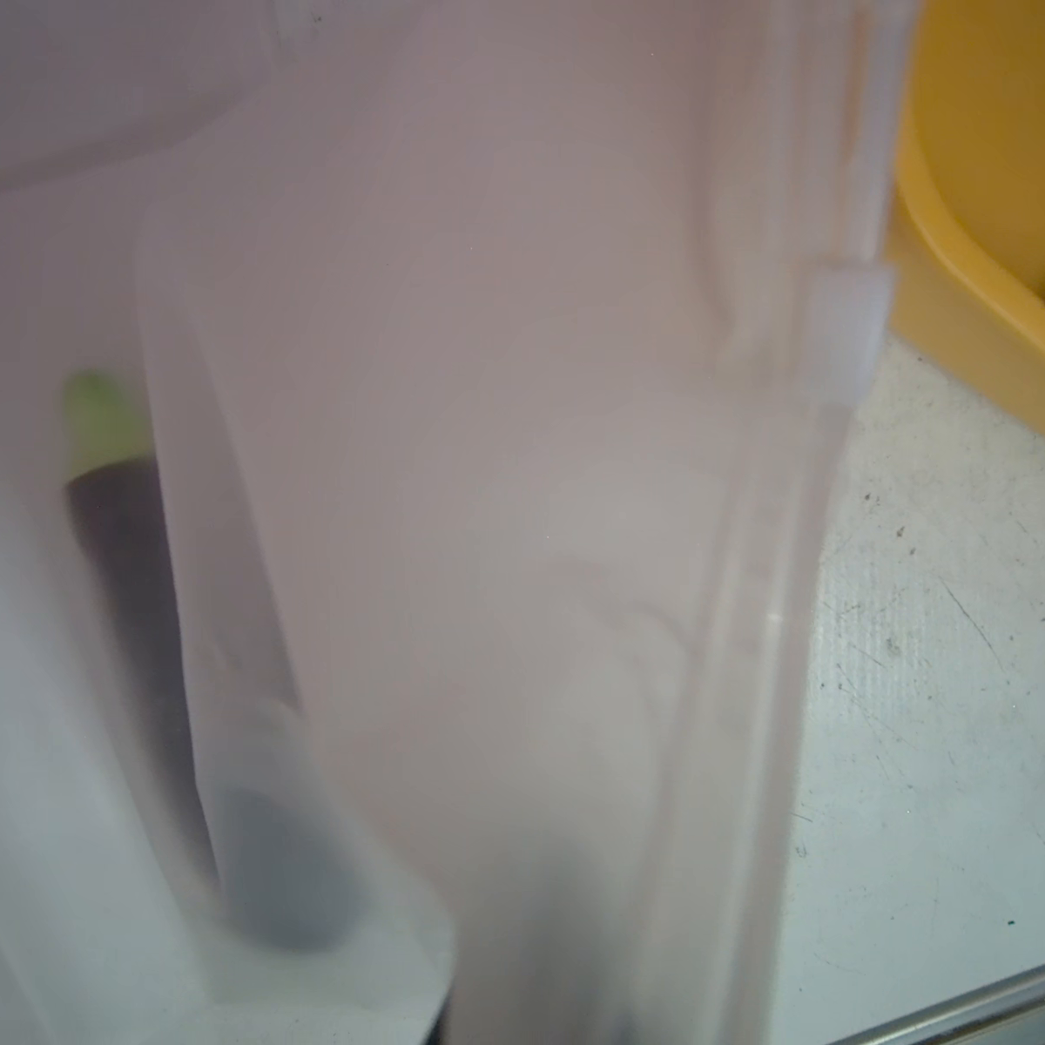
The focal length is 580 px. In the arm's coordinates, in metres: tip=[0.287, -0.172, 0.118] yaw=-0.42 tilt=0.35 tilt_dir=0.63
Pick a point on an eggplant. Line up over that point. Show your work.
Eggplant: at (120, 560)
Spot straight below the gripper: (469, 622)
Error right in the picture ≈ -0.102 m
Error up in the picture ≈ 0.025 m
Picture right, in the arm's axes = (cos(yaw), sin(yaw)) = (cos(-0.42), sin(-0.42)) = (0.913, -0.408)
Picture up, in the arm's axes = (-sin(yaw), cos(yaw)) = (0.408, 0.913)
Move = error right × picture right + error up × picture up = -0.102 × (0.913, -0.408) + 0.025 × (0.408, 0.913) = (-0.083, 0.064) m
Target = tip + move = (0.287, -0.172) + (-0.083, 0.064) = (0.204, -0.108) m
Length of the move = √((-0.083)² + 0.064²) = 0.105 m
Lined up before the move (within 0.02 m)? 0.105 ≥ 0.02, so no
